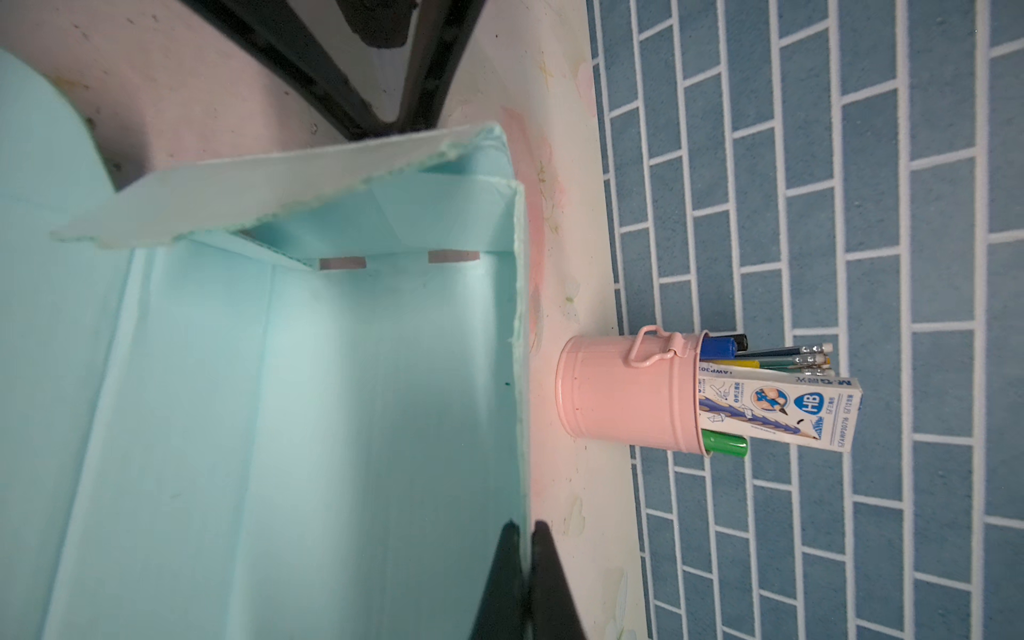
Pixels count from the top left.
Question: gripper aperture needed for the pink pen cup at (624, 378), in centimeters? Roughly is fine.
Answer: It measures about 11 centimeters.

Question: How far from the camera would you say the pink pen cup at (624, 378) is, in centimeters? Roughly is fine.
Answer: 29 centimeters, roughly.

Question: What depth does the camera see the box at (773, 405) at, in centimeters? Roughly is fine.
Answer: Maybe 27 centimeters.

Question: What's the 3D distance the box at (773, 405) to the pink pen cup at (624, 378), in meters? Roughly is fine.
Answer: That's roughly 0.11 meters.

